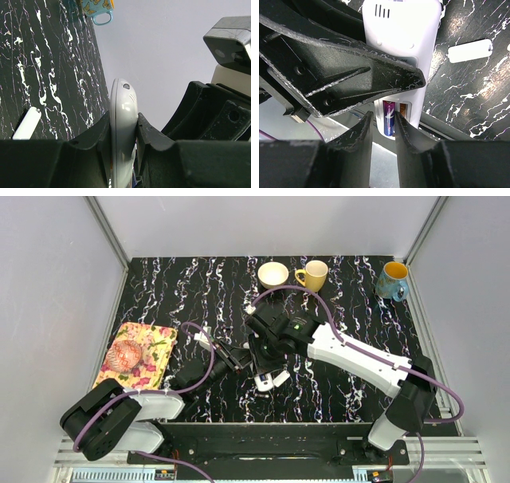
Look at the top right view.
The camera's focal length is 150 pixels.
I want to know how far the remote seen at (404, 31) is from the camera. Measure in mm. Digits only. 84
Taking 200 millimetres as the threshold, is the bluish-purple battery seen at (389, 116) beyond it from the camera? no
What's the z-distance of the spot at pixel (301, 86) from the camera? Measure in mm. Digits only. 102
